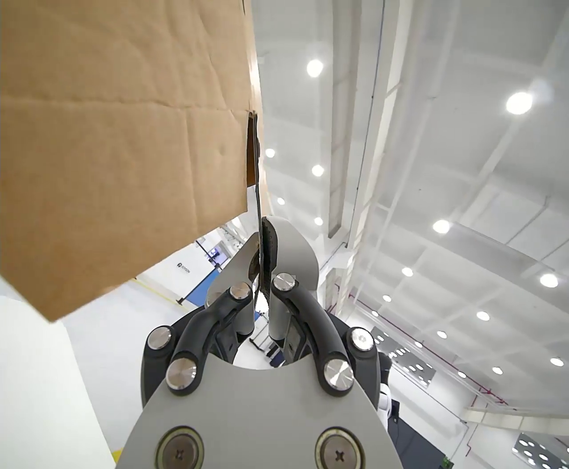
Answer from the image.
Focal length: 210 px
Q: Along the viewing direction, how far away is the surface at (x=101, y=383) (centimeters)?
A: Its depth is about 135.6 cm.
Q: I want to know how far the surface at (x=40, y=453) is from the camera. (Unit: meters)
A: 0.225 m.
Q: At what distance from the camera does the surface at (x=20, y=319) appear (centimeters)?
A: Its depth is about 36.2 cm.
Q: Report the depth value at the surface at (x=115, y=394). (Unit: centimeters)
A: Roughly 138.0 cm.
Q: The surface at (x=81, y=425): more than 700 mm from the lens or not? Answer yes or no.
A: No.
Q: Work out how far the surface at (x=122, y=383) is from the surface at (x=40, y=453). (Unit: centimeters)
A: Around 167.6 cm, point to point.
